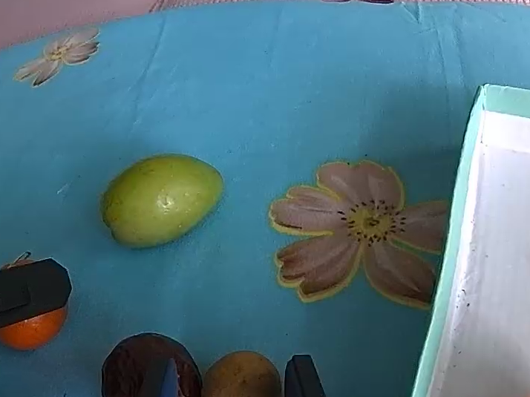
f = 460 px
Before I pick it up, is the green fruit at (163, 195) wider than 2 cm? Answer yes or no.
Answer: Yes.
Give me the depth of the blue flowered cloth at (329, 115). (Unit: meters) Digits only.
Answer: 0.216
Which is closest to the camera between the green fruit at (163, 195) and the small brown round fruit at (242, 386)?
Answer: small brown round fruit
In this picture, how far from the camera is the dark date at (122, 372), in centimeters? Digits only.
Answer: 13.0
